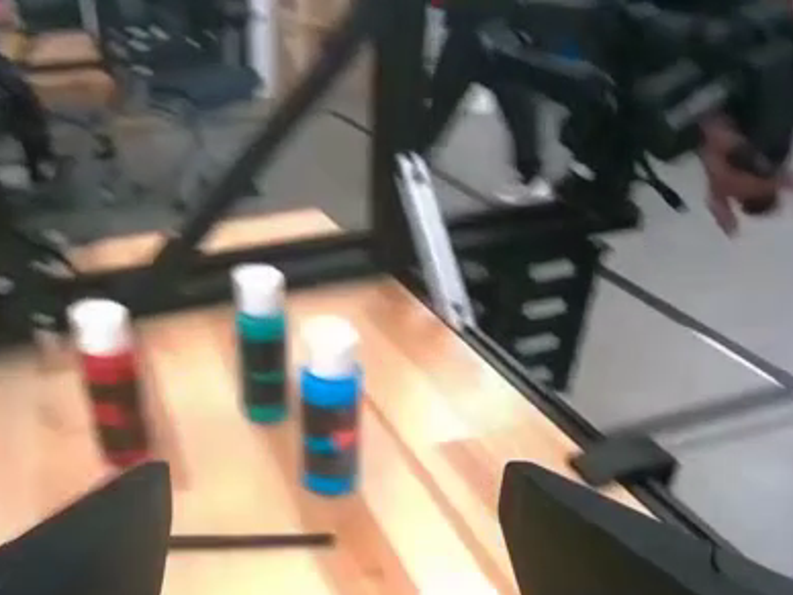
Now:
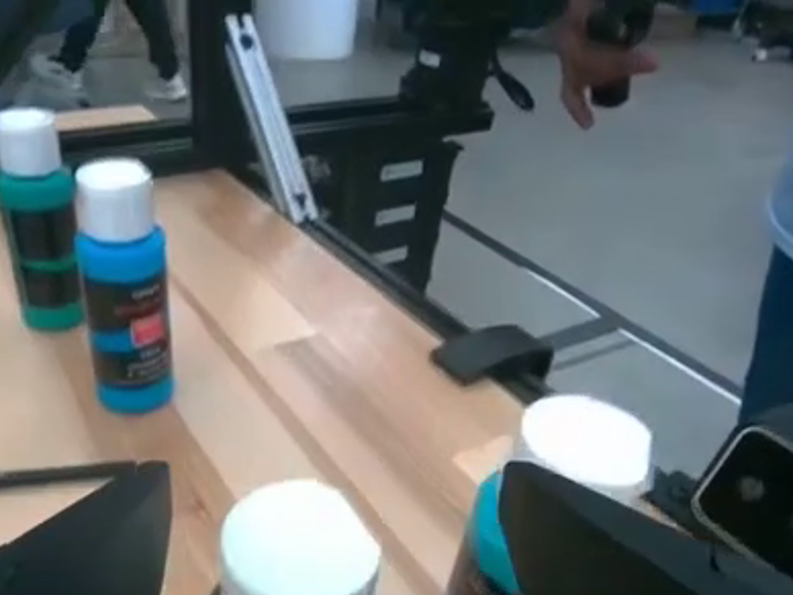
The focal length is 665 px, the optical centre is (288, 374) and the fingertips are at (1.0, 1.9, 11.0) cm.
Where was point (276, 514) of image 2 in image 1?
[448, 587]
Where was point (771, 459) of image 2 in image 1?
out of view
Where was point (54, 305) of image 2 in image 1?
[266, 404]
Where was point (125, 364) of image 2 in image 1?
[326, 460]
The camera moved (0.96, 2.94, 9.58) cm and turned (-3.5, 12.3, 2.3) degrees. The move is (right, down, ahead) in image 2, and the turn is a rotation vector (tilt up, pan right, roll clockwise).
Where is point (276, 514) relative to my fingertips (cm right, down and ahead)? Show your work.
Same point in image 1: (448, 587)
Lens distortion: small, but there's too little parallax to triangulate reliably
Depth ~ 11.5 cm
Right of the camera = (x - centre x) * depth / focal length = (276 - 288) * 11.5 / 665 = -0.2 cm
Down from the camera = (y - centre y) * depth / focal length = (514 - 374) * 11.5 / 665 = 2.4 cm
From the fingertips = (right, down, depth) - fingertips = (-0.2, 2.4, 11.5) - (1.0, 1.9, 11.0) = (-1.2, 0.5, 0.5) cm
Between the fingers? yes
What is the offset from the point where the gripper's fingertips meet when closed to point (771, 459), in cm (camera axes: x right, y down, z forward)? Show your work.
Same point in image 1: out of view, so can't triangulate
Depth ~ 21.1 cm
Right of the camera ~ 15.6 cm
Down from the camera ~ 2.7 cm
From the fingertips = (right, down, depth) - fingertips = (15.6, 2.7, 21.1) - (1.0, 1.9, 11.0) = (14.6, 0.8, 10.1) cm
Between the fingers? no
